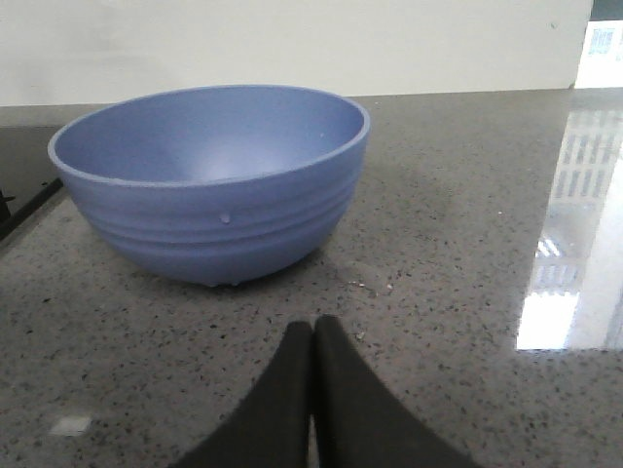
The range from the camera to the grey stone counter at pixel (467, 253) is 261mm.
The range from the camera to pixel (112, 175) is 263mm.
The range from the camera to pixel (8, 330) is 219mm.
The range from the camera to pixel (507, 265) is 250mm.
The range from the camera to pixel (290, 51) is 530mm.
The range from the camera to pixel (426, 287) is 236mm.
